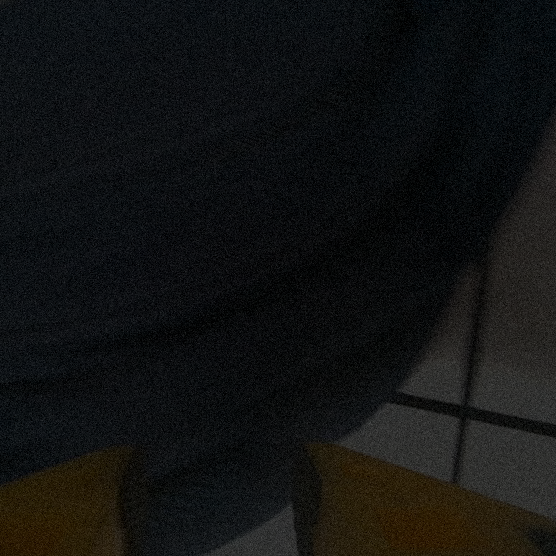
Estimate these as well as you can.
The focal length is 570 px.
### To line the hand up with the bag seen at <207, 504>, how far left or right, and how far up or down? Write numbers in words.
Zero centimetres left, then five centimetres down

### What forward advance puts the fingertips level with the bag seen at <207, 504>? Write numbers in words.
Four centimetres

